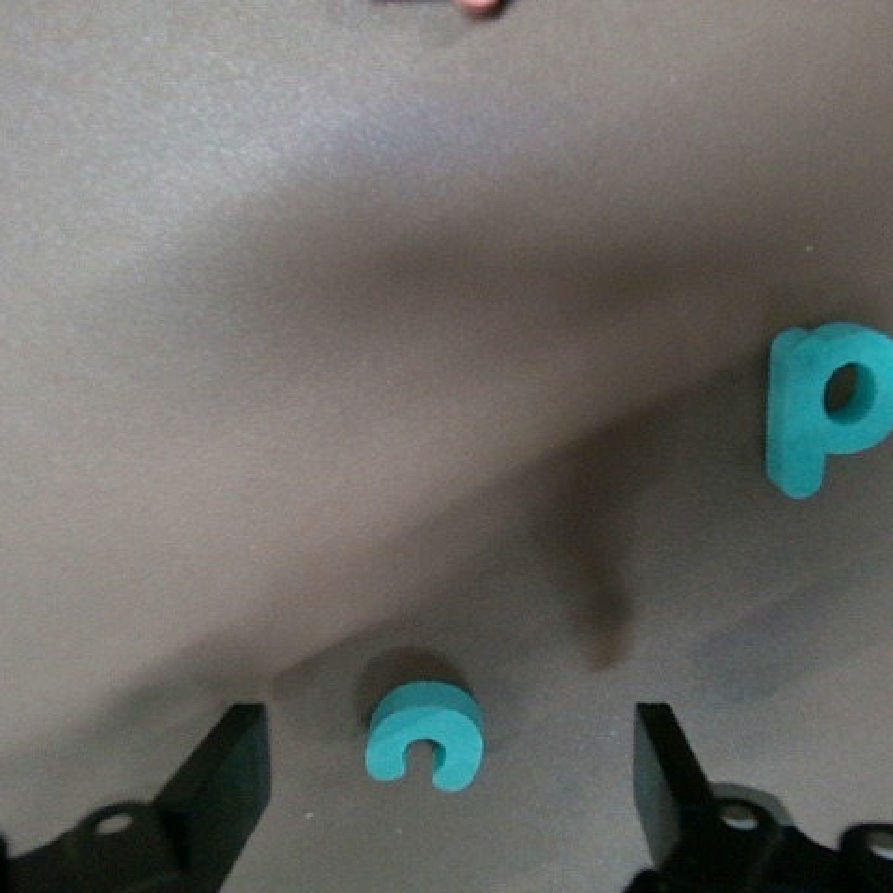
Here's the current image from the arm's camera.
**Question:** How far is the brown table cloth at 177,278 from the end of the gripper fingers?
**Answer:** 11.1 cm.

